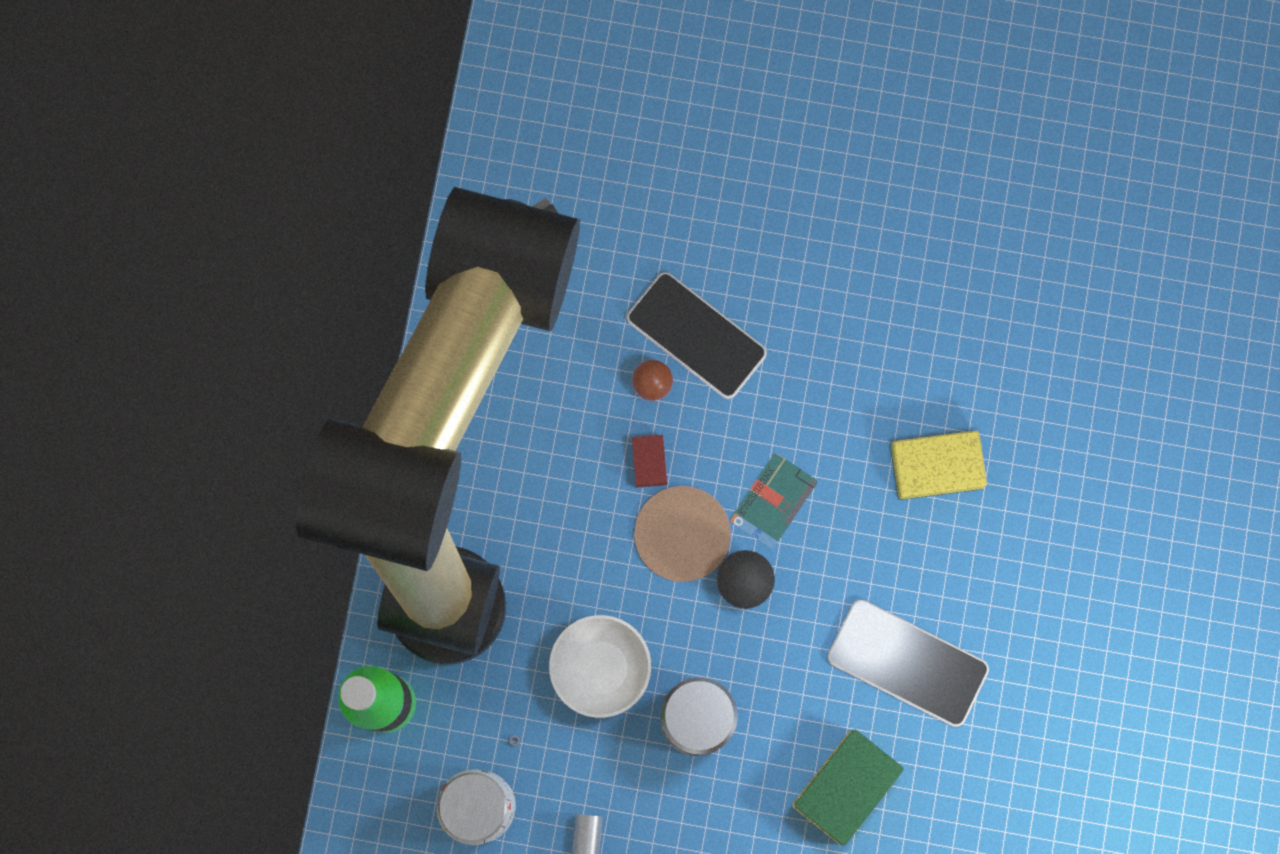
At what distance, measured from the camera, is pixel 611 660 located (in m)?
2.26

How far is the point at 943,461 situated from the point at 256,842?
3.657 feet

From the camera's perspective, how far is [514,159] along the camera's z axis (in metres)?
2.35

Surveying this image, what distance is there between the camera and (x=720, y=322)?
231.1 cm

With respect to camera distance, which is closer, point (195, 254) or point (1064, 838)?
point (1064, 838)

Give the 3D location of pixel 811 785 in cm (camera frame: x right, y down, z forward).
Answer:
(17.0, 35.5, 220.0)

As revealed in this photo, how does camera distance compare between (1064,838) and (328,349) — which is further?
(328,349)

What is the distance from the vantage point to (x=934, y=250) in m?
2.33

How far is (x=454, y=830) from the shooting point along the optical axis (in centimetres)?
213.1

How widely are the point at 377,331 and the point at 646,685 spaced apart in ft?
2.99

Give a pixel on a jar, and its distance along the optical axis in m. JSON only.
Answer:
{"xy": [476, 807], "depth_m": 2.135}

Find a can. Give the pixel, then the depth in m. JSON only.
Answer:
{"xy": [698, 716], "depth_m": 2.143}

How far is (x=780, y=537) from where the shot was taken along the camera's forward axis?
2281 millimetres

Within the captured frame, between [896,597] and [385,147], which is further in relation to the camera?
[385,147]

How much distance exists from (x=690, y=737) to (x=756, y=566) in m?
0.19

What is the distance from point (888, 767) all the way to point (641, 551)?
13.04 inches

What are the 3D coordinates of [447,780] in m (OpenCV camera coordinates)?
(-0.195, 0.357, 2.243)

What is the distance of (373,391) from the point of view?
2950 mm

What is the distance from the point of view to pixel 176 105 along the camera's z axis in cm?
301.6
